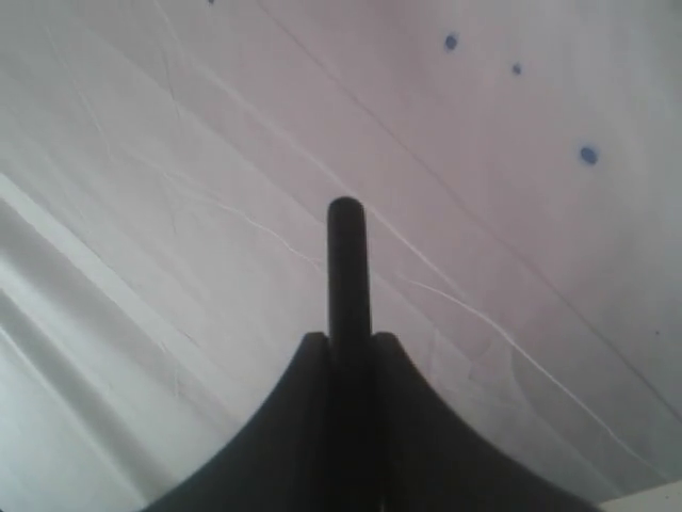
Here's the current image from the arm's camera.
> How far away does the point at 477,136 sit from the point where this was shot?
33 centimeters
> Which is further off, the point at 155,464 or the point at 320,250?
the point at 155,464
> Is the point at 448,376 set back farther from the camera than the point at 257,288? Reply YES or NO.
NO
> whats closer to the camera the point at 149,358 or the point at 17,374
the point at 149,358
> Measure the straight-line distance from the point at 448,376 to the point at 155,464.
63 centimeters
